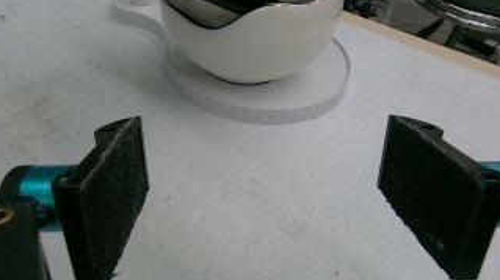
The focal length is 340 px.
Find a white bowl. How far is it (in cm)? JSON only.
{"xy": [256, 47], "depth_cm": 21.8}
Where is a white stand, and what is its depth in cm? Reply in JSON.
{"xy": [289, 100], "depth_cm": 26.4}
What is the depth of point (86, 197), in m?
0.07
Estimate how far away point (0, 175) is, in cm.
20.8
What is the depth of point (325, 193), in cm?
22.2
